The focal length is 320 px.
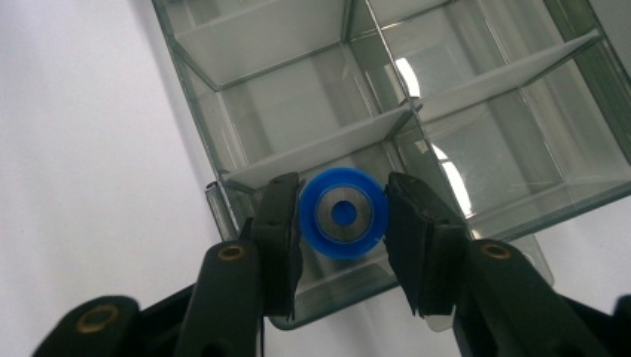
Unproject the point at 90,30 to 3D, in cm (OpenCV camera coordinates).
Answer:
(-10.6, -7.0, 15.1)

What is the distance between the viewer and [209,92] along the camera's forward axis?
13.7cm

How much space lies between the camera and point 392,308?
13.4 centimetres

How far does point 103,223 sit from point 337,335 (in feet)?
0.367

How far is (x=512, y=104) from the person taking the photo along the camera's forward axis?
0.140 m

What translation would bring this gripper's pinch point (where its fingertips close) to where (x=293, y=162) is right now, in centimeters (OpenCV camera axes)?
(-1.6, -1.2, 0.0)

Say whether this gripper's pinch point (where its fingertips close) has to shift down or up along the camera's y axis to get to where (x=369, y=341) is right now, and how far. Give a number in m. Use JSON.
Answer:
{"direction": "down", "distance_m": 0.061}

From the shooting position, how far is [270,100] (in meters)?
0.144

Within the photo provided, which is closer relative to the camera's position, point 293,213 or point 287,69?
point 293,213

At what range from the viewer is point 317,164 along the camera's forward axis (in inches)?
5.28

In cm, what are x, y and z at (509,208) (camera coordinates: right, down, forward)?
(8.3, 1.3, 13.6)

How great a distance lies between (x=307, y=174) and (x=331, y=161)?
0.012 metres

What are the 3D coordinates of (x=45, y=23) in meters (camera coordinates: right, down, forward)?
(-0.128, -0.074, 0.152)

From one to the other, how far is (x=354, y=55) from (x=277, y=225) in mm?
105

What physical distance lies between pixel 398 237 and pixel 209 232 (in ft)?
0.289

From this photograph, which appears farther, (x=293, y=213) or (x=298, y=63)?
(x=298, y=63)

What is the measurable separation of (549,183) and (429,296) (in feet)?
0.351

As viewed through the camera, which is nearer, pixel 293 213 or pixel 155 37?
pixel 293 213

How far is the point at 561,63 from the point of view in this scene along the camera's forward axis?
116mm

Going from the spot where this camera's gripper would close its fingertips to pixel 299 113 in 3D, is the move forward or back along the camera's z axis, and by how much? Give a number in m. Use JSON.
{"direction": "forward", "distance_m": 0.031}

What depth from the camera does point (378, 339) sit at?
133 mm

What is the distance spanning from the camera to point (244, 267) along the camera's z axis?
58mm

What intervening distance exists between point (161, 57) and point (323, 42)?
0.247 feet

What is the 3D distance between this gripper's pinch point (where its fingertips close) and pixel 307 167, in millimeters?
27

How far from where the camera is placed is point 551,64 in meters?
0.118
